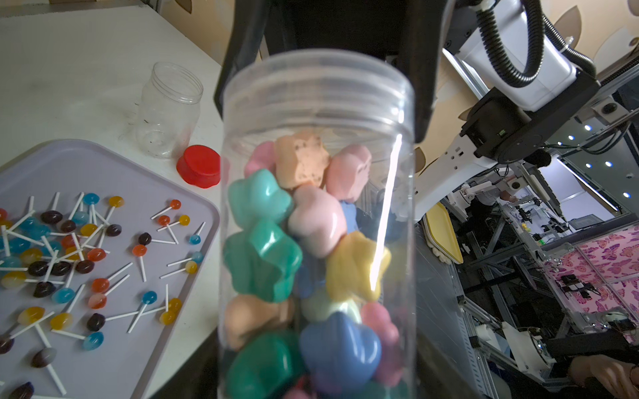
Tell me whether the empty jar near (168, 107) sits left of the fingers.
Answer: yes
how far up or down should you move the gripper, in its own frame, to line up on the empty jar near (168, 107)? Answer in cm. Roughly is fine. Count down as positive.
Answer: -6
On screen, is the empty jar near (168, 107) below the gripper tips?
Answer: no
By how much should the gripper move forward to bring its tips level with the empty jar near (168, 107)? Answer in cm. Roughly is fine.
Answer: 27
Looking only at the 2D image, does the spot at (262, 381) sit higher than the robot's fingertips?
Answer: no
